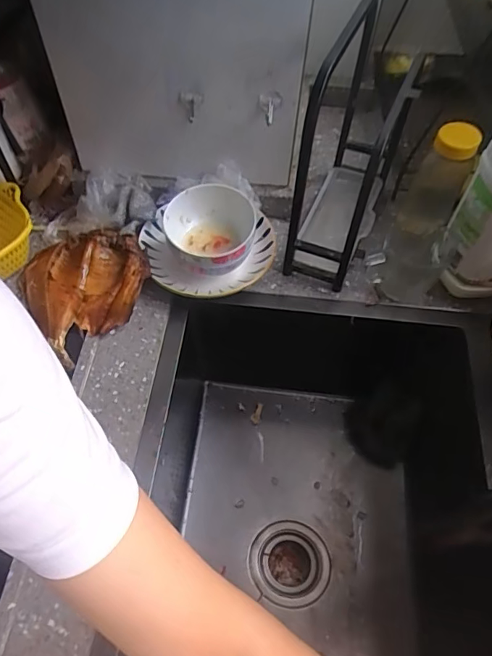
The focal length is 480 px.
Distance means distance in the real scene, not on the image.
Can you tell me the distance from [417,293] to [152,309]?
0.342 metres

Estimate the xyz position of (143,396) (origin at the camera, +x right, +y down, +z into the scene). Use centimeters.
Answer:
(-12.3, 8.2, 55.7)

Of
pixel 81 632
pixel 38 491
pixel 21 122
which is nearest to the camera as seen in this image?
pixel 38 491

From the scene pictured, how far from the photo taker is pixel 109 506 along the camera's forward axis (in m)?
0.208

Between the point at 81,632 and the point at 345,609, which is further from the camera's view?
the point at 345,609

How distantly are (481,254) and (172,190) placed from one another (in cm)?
40.3

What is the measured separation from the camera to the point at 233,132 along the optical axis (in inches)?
24.63

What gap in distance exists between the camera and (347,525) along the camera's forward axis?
0.688m

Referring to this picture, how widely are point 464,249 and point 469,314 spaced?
0.105 m

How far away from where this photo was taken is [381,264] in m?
0.623

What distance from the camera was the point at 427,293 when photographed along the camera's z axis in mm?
640

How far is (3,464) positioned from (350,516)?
0.615 meters

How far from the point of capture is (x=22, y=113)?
26.85 inches

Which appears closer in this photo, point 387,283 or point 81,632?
point 81,632

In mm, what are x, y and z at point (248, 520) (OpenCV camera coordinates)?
(3, 283, 687)

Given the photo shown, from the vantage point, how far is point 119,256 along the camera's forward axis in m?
0.616

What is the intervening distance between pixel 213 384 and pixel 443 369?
0.345 m

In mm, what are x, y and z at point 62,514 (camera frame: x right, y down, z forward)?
(-77, 79, 191)

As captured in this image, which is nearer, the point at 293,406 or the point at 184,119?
the point at 184,119

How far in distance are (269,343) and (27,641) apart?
45.8 centimetres

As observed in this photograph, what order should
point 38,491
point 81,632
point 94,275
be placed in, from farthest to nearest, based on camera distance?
1. point 94,275
2. point 81,632
3. point 38,491

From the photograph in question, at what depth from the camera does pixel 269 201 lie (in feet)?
2.251

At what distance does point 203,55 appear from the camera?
1.909 ft
